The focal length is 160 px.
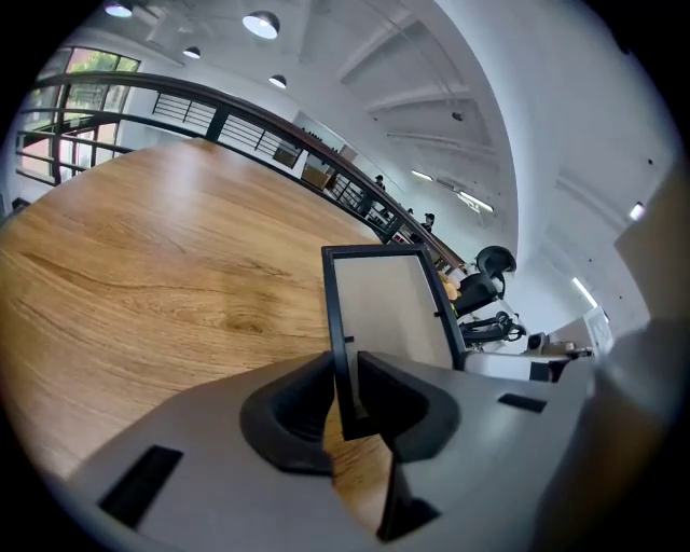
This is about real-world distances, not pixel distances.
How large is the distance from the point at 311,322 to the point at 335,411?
0.103 m

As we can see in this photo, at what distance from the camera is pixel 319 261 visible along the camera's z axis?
315mm

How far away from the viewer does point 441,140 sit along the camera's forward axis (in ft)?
10.126

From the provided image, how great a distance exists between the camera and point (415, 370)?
71 mm

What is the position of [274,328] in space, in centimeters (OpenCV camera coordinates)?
(-7.5, 5.7, 15.9)

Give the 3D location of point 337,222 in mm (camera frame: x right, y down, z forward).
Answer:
(-28, -198, 606)

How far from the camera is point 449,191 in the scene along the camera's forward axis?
14.172ft

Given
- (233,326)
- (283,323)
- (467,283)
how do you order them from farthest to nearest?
(467,283) → (283,323) → (233,326)

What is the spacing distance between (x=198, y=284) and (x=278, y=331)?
98 mm

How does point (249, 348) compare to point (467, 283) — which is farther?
point (467, 283)

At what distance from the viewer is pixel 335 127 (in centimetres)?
418.7

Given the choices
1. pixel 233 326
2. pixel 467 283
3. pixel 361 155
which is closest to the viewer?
pixel 233 326

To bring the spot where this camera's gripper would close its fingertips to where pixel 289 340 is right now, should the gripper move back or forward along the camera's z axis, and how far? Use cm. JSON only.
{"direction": "forward", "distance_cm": 5.1}

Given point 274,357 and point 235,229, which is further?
point 235,229

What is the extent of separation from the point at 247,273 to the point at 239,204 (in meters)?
0.188

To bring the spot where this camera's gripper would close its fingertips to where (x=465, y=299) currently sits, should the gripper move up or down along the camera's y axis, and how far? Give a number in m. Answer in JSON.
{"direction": "down", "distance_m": 0.057}

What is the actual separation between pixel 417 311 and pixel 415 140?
18.940 ft

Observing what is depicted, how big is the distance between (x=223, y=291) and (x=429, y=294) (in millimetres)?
199

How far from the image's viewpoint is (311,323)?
195 millimetres

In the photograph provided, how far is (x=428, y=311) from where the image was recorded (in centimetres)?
12.1

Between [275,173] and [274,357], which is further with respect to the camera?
[275,173]

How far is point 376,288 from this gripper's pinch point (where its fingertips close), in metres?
0.048

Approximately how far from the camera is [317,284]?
0.261m

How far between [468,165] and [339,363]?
517.2cm

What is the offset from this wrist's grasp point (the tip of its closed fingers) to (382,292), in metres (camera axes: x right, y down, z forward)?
(0.021, -0.039, 0.014)

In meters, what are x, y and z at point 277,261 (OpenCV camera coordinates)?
(-0.103, -0.020, 0.237)

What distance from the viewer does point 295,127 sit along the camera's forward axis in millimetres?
594
